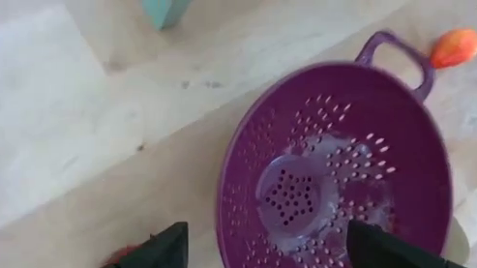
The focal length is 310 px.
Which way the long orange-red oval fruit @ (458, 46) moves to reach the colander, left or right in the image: left.
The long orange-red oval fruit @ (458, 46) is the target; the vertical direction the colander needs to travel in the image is up.
